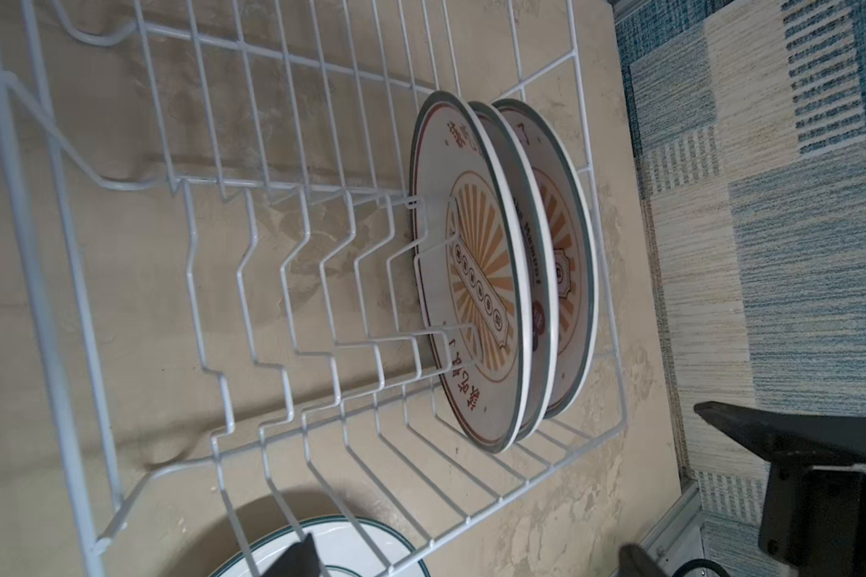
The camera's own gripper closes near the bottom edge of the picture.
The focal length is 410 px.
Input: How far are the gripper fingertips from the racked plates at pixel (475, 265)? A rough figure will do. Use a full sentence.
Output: The distance from the fingertips to the racked plates at pixel (475, 265) is 19cm.
